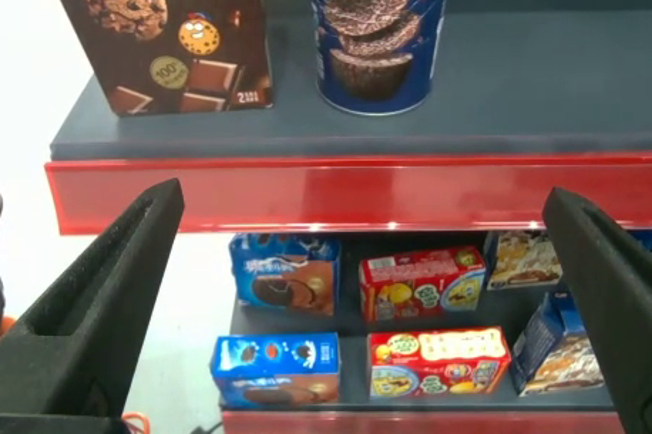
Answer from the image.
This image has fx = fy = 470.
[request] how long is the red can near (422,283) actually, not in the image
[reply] roughly 14 centimetres
